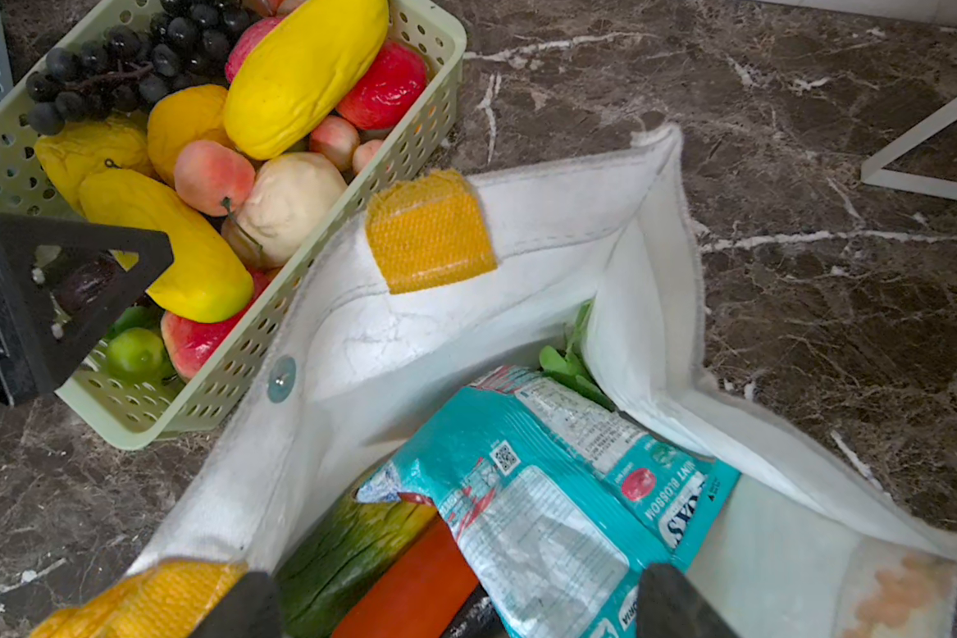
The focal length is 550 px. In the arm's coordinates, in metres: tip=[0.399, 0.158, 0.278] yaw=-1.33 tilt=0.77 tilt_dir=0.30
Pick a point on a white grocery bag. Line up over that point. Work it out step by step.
White grocery bag: at (823, 572)
Spot straight below the gripper: (473, 518)
Offset right in the picture ~ 0.110 m
Offset up in the picture ~ -0.009 m
Picture right, in the arm's axes = (cos(yaw), sin(yaw)) = (cos(-1.33), sin(-1.33)) = (0.238, -0.971)
Picture up, in the arm's axes = (-sin(yaw), cos(yaw)) = (0.971, 0.238)
Move = offset right * picture right + offset up * picture up = 0.110 * (0.238, -0.971) + (-0.009) * (0.971, 0.238) = (0.017, -0.109) m
Goal = tip + move = (0.399, 0.158) + (0.017, -0.109) = (0.416, 0.049) m
Length of the move = sqrt(0.017**2 + (-0.109)**2) = 0.110 m
Lined up to begin with (within 0.02 m)? 0.110 >= 0.02, so no
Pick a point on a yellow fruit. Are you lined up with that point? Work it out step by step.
Yellow fruit: at (309, 60)
Spot straight below the gripper: (473, 518)
Offset right in the picture ~ -0.091 m
Offset up in the picture ~ 0.226 m
Picture right, in the arm's axes = (cos(yaw), sin(yaw)) = (cos(-1.33), sin(-1.33)) = (0.238, -0.971)
Picture up, in the arm's axes = (-sin(yaw), cos(yaw)) = (0.971, 0.238)
Move = offset right * picture right + offset up * picture up = -0.091 * (0.238, -0.971) + 0.226 * (0.971, 0.238) = (0.198, 0.142) m
Goal = tip + move = (0.399, 0.158) + (0.198, 0.142) = (0.597, 0.300) m
Length of the move = sqrt(0.198**2 + 0.142**2) = 0.244 m
Lined up (within 0.02 m)? 0.244 >= 0.02, so no
